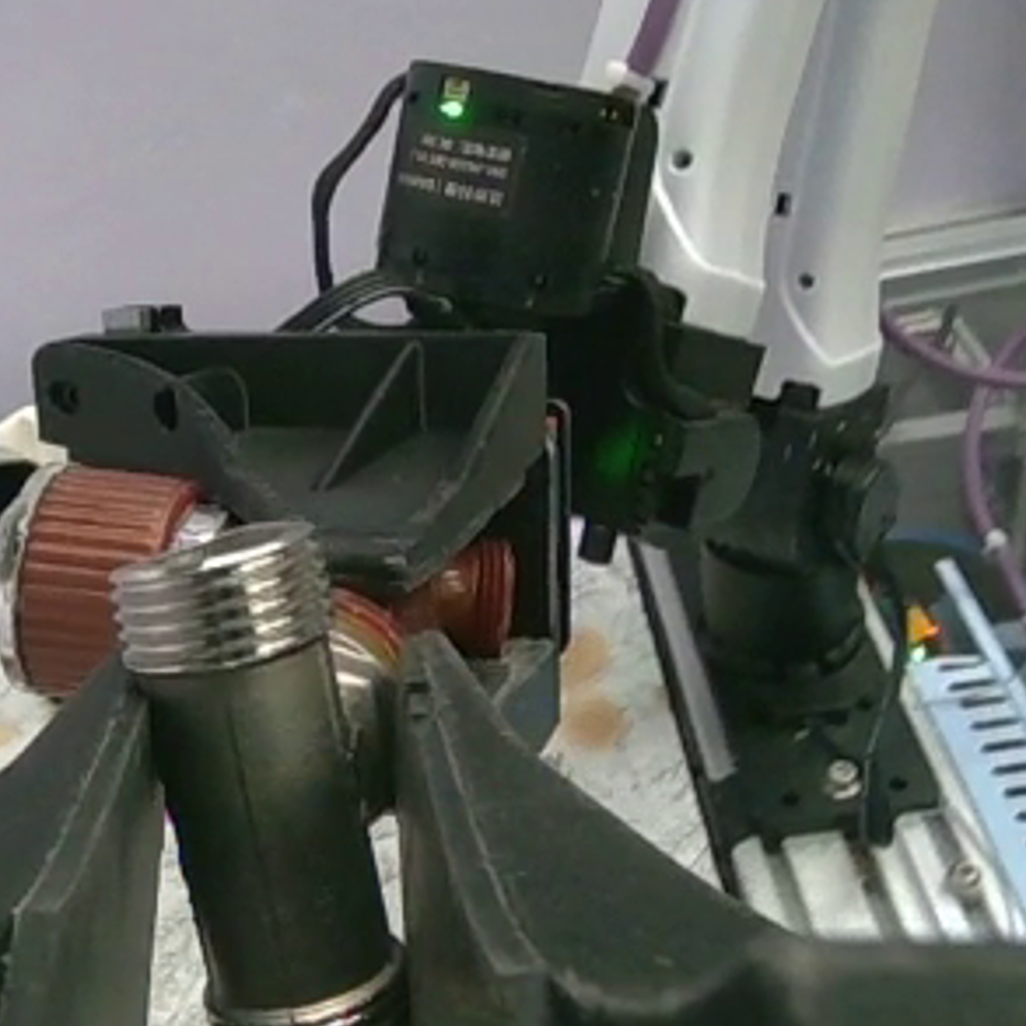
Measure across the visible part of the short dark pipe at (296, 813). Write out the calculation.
Real span ~ 1.7 cm
Endpoints: (178, 837), (363, 800)
Span in pixels = sqrt((363 - 178)**2 + (837 - 800)**2) = 189 px
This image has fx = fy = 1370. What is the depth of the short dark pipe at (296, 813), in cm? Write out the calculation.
Depth = focal length * real span / span in pixels = 1370 * 1.7 / 189 = 12.3 cm
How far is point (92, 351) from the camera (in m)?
0.25
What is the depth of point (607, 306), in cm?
35.1
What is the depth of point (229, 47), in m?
0.73
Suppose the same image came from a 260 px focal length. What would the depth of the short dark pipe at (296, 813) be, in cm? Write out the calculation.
Depth = focal length * real span / span in pixels = 260 * 1.7 / 189 = 2.3 cm
